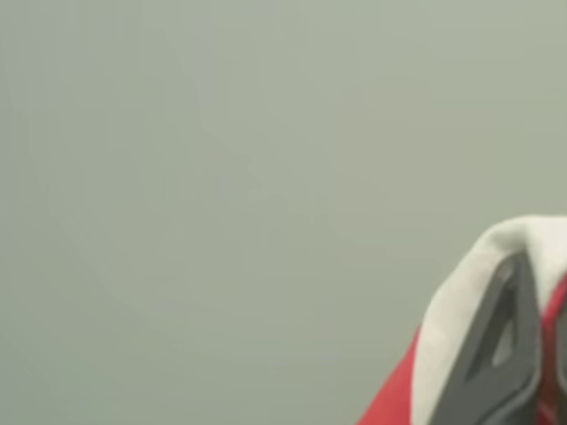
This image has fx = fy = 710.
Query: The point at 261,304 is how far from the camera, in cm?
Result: 70.3cm
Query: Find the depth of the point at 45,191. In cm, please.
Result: 71.1cm
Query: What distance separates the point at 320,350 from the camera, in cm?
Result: 70.4cm
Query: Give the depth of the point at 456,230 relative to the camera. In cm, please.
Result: 65.6cm
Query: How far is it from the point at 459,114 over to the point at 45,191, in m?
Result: 0.367m
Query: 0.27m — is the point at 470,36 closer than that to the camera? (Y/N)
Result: N
